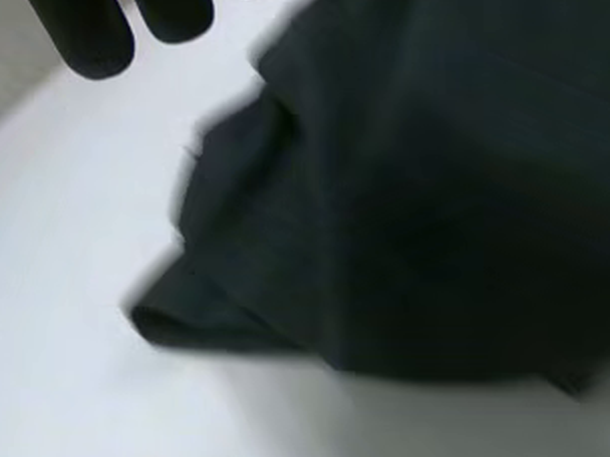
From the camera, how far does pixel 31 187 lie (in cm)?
53.1

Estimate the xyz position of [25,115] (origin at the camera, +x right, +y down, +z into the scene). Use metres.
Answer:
(-0.237, -0.097, 0.678)

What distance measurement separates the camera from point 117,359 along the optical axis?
33.6 centimetres

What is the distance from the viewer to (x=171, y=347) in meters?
0.32

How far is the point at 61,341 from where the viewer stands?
0.37m

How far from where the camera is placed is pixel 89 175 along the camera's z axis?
481mm

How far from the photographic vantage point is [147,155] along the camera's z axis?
0.45 m

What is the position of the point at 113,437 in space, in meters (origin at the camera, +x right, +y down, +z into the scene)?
(-0.071, 0.077, 0.307)

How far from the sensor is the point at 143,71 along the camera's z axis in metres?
0.56

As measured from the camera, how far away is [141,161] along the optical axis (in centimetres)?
45.0

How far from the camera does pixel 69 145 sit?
543mm

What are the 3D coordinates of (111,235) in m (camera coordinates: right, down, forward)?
(-0.098, 0.003, 0.409)
